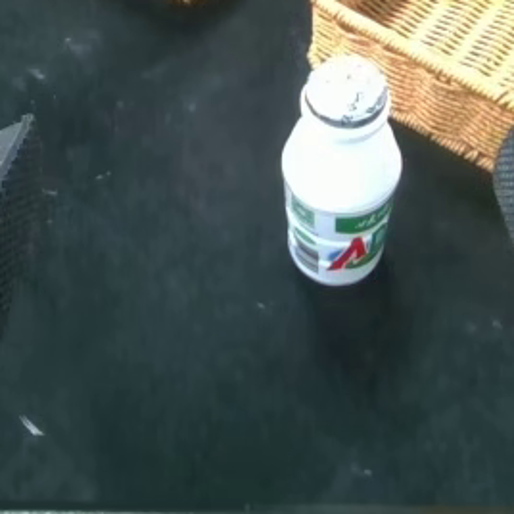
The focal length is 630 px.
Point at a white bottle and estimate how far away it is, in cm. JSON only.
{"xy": [338, 156], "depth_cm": 24.6}
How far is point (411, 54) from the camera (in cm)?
32.8
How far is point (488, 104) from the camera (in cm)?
32.1
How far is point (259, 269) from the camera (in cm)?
35.2
